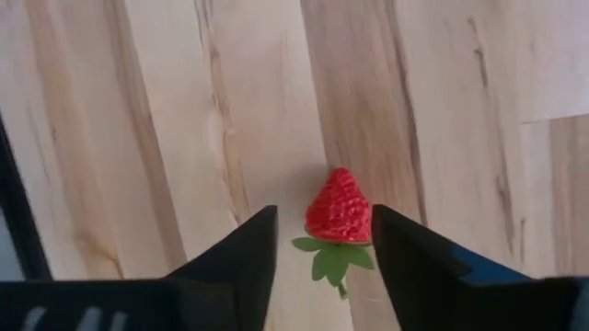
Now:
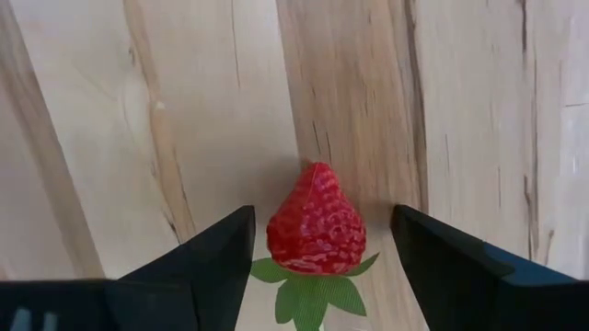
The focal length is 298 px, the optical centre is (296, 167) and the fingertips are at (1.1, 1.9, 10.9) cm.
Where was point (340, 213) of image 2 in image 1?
[356, 200]
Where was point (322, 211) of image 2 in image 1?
[344, 199]
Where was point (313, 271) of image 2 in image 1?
[338, 238]
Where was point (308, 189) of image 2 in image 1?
[334, 185]
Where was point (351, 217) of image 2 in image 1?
[364, 203]
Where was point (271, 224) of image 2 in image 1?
[309, 209]
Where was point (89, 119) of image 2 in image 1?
[183, 143]
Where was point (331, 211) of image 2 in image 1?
[350, 199]
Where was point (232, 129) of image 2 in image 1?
[280, 145]
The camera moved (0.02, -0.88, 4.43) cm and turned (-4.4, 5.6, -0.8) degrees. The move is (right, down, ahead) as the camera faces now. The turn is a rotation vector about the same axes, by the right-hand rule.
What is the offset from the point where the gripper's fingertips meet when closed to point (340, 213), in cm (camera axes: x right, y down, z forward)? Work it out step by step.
Match in image 1: (356, 200)
Lens distortion: small
Corrected for the turn = (356, 200) rotated by (4.4, -5.6, 0.8) degrees = (326, 177)
Parallax in y = 177 - 213 = -36 px
Pixels from centre = 177 - 167 = 10 px
Depth = (focal length · move down - pixels from centre · move ahead) / parallax = (298 · (-0.88) - 10 · 4.43) / (-36) = (-262.24 - 44.3) / (-36) = -306.54 / (-36) = 8.5 cm
Right of the camera = (x - centre x) · depth / focal length = (340 - 296) · 8.5 / 298 = 1.3 cm
Down from the camera = (y - centre y) · depth / focal length = (213 - 167) · 8.5 / 298 = 1.3 cm
Offset = (right, down, depth) - fingertips = (1.3, 1.3, 8.5) - (1.1, 1.9, 10.9) = (0.2, -0.6, -2.4) cm
Would closing now pinch that exact spot? maybe
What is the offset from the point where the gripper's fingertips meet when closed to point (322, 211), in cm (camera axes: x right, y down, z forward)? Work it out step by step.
Match in image 1: (344, 199)
Lens distortion: small
Corrected for the turn = (344, 199) rotated by (4.4, -5.6, 0.8) degrees = (314, 176)
Parallax in y = 176 - 211 = -35 px
Pixels from centre = 176 - 167 = 9 px
Depth = (focal length · move down - pixels from centre · move ahead) / parallax = (298 · (-0.88) - 9 · 4.43) / (-35) = (-262.24 - 39.87) / (-35) = -302.11 / (-35) = 8.6 cm
Right of the camera = (x - centre x) · depth / focal length = (322 - 296) · 8.6 / 298 = 0.8 cm
Down from the camera = (y - centre y) · depth / focal length = (211 - 167) · 8.6 / 298 = 1.3 cm
Offset = (right, down, depth) - fingertips = (0.8, 1.3, 8.6) - (1.1, 1.9, 10.9) = (-0.3, -0.6, -2.3) cm
Would closing now pinch that exact spot? maybe
